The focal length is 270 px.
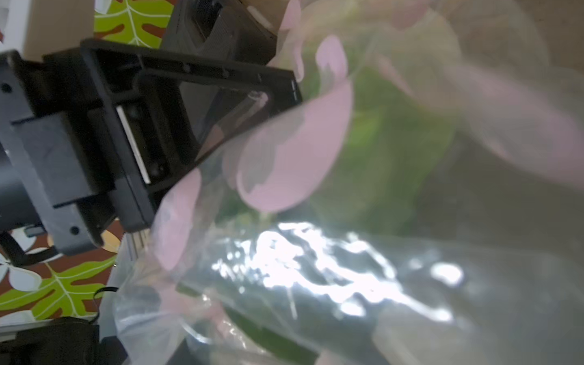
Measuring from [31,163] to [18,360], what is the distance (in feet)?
1.009

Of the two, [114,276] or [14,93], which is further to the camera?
[114,276]

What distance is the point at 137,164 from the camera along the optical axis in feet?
0.320

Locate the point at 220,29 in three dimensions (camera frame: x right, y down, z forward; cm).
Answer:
(-6.3, -12.4, 23.1)

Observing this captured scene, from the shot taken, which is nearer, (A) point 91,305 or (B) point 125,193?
(B) point 125,193

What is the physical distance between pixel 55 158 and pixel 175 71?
0.158ft

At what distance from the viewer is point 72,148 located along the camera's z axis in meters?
0.082

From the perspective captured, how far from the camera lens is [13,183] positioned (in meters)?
0.101

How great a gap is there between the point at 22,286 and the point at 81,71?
648 mm

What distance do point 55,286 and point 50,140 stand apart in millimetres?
649

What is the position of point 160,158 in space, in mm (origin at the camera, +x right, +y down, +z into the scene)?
(-53, -9, 106)

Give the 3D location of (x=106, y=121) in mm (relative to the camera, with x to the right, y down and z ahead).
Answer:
(-65, -20, 90)

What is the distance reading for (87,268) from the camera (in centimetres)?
55.6

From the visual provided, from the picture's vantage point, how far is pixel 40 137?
79mm

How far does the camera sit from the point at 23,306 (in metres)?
0.510

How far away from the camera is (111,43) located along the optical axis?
3.37 inches

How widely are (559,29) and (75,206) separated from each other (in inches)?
8.13

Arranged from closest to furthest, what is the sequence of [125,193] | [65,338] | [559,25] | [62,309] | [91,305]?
[125,193]
[559,25]
[65,338]
[62,309]
[91,305]

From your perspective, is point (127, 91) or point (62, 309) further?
point (62, 309)

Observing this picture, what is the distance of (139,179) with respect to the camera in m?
0.098

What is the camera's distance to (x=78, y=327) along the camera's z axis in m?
0.296

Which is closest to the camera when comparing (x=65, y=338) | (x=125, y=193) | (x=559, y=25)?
(x=125, y=193)
